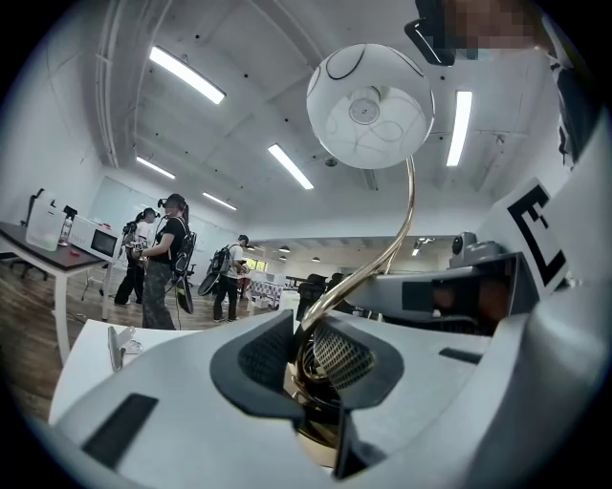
camera range to pixel 296,168: 2.28 m
camera range to pixel 308,266: 5.92 m
camera range to pixel 199,263: 4.27 m
camera range to pixel 241,141: 2.69 m
camera range to pixel 290,164: 2.20 m
camera range to pixel 405,265: 5.12 m
depth at pixel 214,197: 3.74 m
